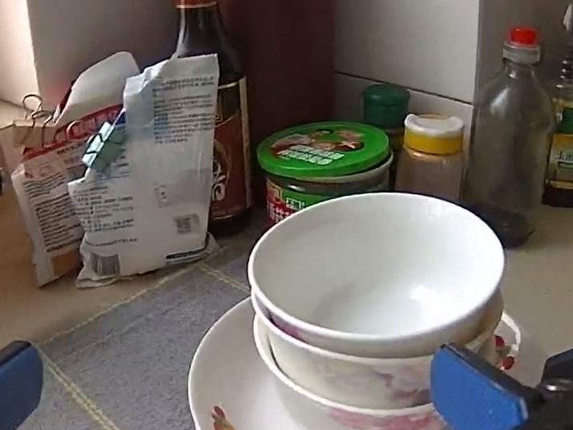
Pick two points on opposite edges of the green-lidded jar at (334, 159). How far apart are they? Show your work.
True size ≈ 9.7 cm
Endpoints: (266, 180), (390, 143)
Apparent size = √((390 − 266)² + (180 − 143)²) = 129 px
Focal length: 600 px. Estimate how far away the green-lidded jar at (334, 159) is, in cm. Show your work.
Distance from the camera = focal length × true size / apparent size = 600 × 9.7 / 129 = 45.1 cm
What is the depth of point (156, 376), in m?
0.342
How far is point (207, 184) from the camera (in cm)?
43.8
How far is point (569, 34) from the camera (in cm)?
45.1
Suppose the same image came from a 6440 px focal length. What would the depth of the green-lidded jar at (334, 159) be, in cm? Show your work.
Distance from the camera = focal length × true size / apparent size = 6440 × 9.7 / 129 = 484.2 cm
